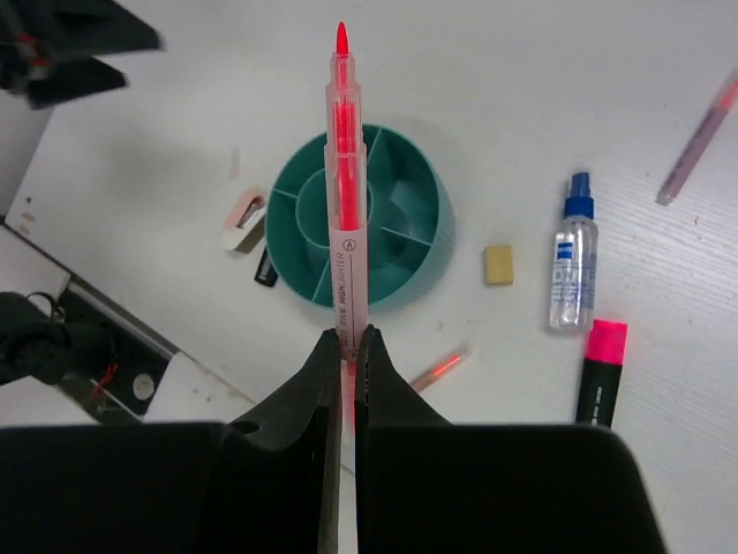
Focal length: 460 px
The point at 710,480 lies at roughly 331 mm from the camera.
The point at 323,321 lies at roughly 454 mm from the camera.
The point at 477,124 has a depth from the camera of 424 mm.
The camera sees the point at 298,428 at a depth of 71 mm.
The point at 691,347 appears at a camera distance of 345 mm.
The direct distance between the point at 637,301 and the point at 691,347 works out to 50 mm.
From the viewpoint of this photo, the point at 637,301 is 361 mm away.
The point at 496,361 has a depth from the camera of 393 mm.
